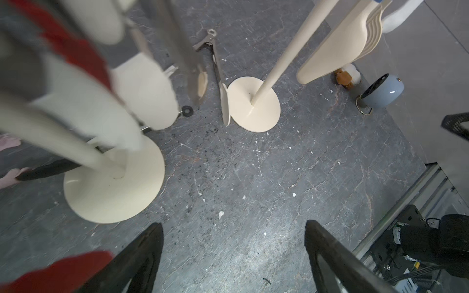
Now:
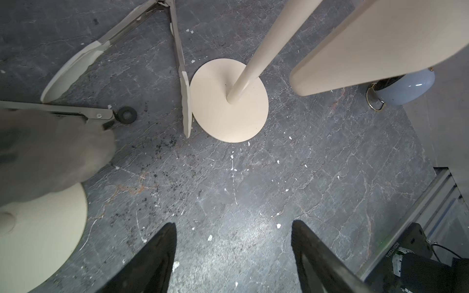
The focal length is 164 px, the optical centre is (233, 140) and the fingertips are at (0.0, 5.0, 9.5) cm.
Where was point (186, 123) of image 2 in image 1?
[225, 117]
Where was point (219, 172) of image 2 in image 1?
[248, 152]
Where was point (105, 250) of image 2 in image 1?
[175, 197]
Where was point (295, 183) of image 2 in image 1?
[304, 164]
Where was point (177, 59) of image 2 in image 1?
[219, 76]
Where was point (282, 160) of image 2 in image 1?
[293, 146]
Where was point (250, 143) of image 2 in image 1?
[269, 133]
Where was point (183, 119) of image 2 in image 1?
[222, 115]
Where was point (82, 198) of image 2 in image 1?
[162, 162]
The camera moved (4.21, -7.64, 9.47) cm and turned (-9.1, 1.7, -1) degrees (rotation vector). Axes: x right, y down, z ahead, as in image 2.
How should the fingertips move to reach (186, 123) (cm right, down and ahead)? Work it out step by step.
In image 1: (225, 117)
Lens distortion: small
Without the rotation = (225, 117) rotated by (9.1, -1.7, 1) degrees = (220, 89)
Shift in x = 220 - 186 = 34 px
Pixels from centre = 220 - 233 = -13 px
Depth = (focal length * move right - pixels from centre * move ahead) / shift = (164 * 4.21 - (-13) * 9.47) / 34 = (690.44 - (-123.11)) / 34 = 813.55 / 34 = 23.9 cm
Right of the camera ≈ -6.9 cm
Down from the camera ≈ -2.3 cm
Offset = (right, down, depth) - fingertips = (-6.9, -2.3, 23.9) - (0.0, 5.0, 9.5) = (-6.9, -7.3, 14.4) cm
Is that point where the fingertips would close? no
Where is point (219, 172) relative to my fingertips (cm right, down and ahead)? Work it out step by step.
In image 1: (248, 152)
Lens distortion: small
Without the rotation = (248, 152) rotated by (9.1, -1.7, 1) degrees = (243, 126)
Shift in y = 126 - 172 = -46 px
Pixels from centre = 126 - 140 = -14 px
Depth = (focal length * move down - pixels from centre * move ahead) / shift = (164 * (-7.64) - (-14) * 9.47) / (-46) = (-1252.96 - (-132.58)) / (-46) = -1120.38 / (-46) = 24.4 cm
Right of the camera ≈ -2.2 cm
Down from the camera ≈ 4.6 cm
Offset = (right, down, depth) - fingertips = (-2.2, 4.6, 24.4) - (0.0, 5.0, 9.5) = (-2.2, -0.4, 14.9) cm
Is that point where the fingertips would close? no
